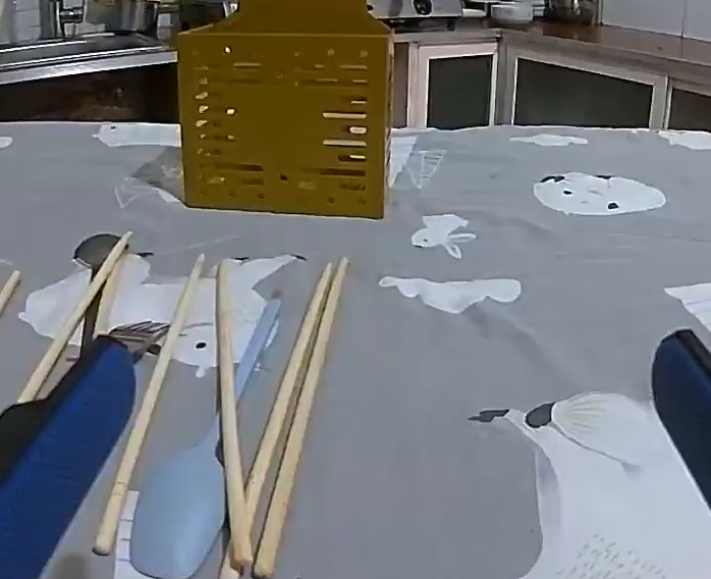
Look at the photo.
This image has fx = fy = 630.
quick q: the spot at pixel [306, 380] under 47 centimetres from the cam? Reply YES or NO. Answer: YES
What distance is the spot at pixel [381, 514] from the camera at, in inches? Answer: About 8.5 inches.
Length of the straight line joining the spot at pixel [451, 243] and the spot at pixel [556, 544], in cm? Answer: Straight line: 24.4 centimetres.
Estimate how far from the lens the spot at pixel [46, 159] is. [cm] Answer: It's roughly 53.6 centimetres from the lens.
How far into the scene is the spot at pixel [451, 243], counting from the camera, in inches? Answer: 16.1 inches, roughly.
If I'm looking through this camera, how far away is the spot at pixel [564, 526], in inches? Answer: It's roughly 8.0 inches from the lens.
